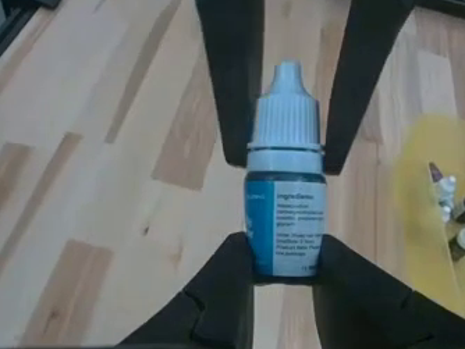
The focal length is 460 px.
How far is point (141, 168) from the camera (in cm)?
40.7
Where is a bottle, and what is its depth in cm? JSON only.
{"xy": [284, 189], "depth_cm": 9.7}
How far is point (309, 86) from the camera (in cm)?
51.1
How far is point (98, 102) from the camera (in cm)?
44.3
